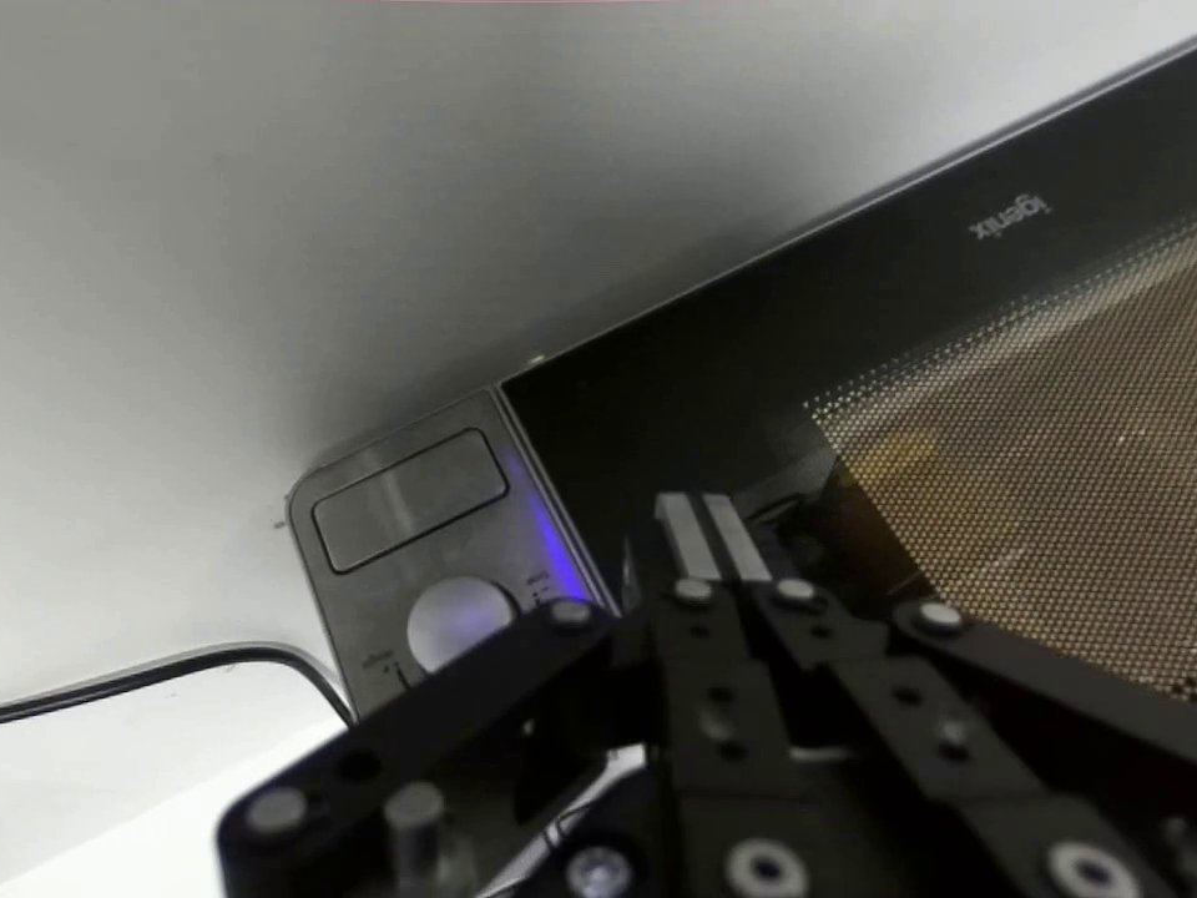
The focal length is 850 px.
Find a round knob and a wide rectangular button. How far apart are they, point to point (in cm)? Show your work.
Round knob: pixel (459, 620), depth ≈ 23.9 cm
Wide rectangular button: pixel (409, 498), depth ≈ 26.7 cm
Gap in the image plane ≈ 3.7 cm
Depth gap = 26.7 - 23.9 = 2.8 cm
Total distance = √(gap in the image plane² + depth gap²) = √(3.7² + 2.8²) = 4.6 cm
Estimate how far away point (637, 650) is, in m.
0.12
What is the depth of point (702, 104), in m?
0.23
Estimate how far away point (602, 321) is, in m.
0.30
